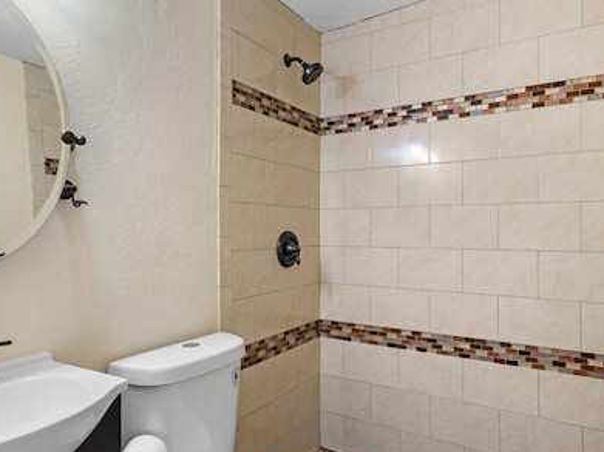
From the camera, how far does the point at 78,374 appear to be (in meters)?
1.11

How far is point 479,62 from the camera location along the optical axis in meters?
2.00

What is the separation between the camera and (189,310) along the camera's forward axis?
1653mm

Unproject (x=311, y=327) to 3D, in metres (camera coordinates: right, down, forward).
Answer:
(0.05, 0.53, 2.35)

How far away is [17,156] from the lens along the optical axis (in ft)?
3.73

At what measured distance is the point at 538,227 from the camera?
187cm

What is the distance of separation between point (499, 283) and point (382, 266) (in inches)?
21.5

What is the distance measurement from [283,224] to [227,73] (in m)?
0.71

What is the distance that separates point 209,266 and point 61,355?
0.62 metres

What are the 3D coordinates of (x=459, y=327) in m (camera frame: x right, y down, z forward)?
(0.71, 0.46, 2.04)

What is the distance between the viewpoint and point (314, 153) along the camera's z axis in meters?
2.39

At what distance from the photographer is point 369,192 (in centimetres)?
229

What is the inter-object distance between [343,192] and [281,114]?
1.71ft

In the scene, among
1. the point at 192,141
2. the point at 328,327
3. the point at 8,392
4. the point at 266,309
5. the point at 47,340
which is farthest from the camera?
the point at 328,327

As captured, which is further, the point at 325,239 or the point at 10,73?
the point at 325,239

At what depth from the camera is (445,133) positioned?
2081 millimetres

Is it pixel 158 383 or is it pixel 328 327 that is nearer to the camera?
pixel 158 383

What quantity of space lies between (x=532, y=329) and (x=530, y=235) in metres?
0.39

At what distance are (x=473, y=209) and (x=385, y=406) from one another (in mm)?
1047

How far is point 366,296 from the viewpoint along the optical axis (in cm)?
230

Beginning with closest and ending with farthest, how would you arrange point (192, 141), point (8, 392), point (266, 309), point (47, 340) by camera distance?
point (8, 392), point (47, 340), point (192, 141), point (266, 309)

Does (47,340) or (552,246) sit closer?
(47,340)

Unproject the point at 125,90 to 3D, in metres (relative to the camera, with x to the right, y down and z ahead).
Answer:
(-0.55, -0.43, 1.44)
